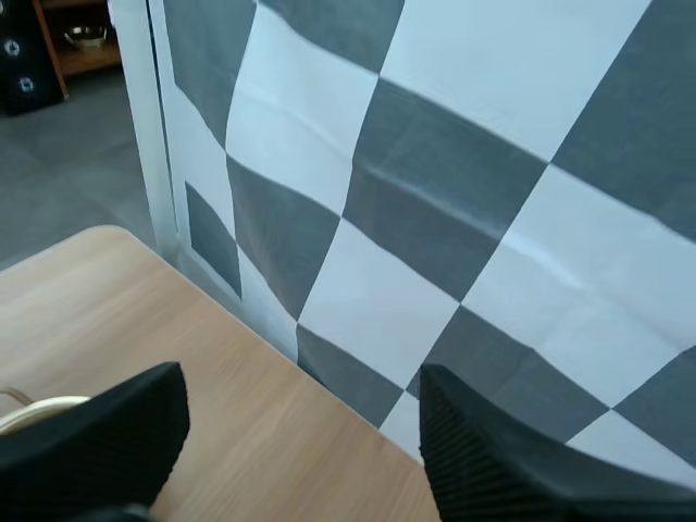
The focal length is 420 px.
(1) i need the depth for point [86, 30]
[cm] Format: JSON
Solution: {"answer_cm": 202.7}
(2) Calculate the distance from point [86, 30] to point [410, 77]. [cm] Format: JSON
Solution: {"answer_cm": 237.1}
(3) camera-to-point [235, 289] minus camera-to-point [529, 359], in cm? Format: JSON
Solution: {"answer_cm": 29.6}
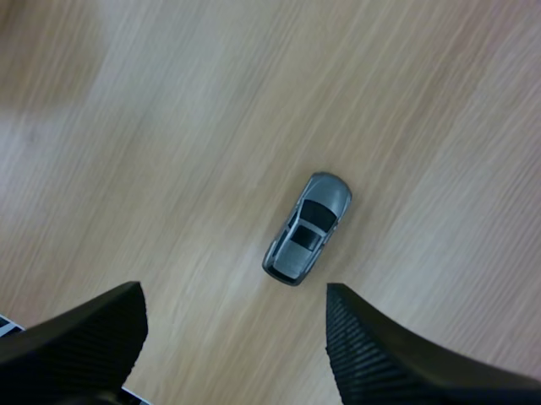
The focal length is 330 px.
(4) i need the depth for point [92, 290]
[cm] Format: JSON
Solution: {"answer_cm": 21.8}
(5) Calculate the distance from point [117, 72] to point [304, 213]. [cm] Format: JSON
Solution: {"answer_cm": 14.3}
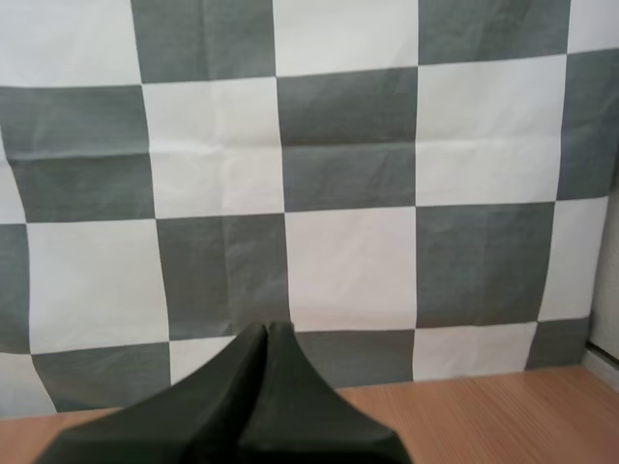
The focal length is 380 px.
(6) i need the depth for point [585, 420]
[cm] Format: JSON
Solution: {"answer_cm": 43.0}
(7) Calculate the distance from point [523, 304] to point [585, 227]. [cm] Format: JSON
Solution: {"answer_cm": 11.7}
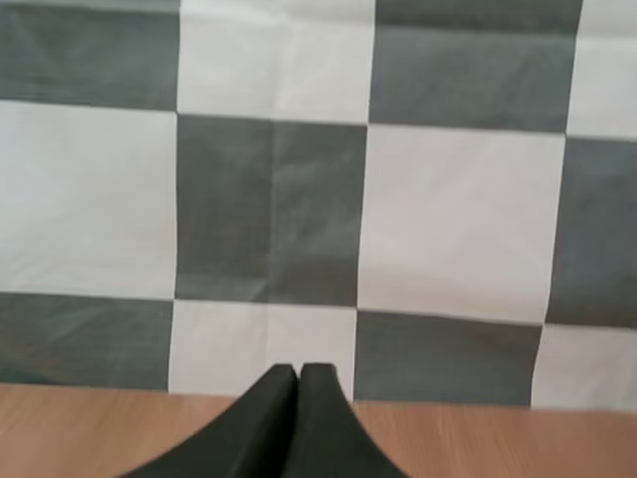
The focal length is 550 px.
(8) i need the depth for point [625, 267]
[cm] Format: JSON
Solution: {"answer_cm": 42.4}
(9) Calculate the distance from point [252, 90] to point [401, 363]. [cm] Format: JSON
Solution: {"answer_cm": 26.0}
